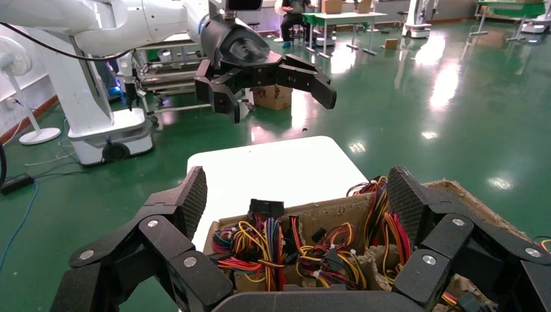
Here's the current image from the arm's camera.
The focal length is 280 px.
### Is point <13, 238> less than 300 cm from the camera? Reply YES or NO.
YES

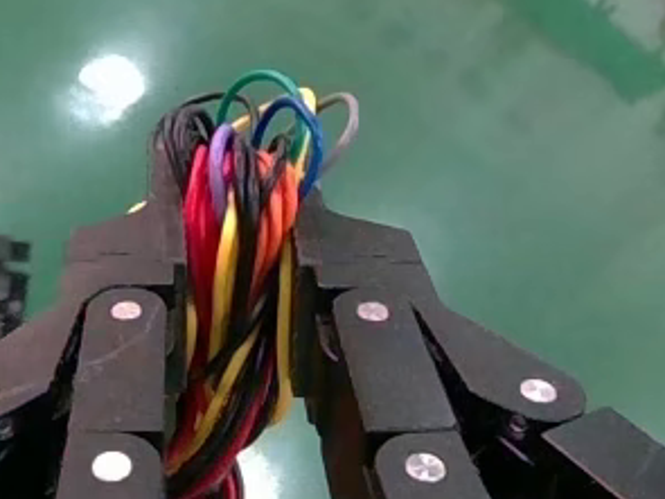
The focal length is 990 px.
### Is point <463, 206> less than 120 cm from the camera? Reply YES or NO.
NO

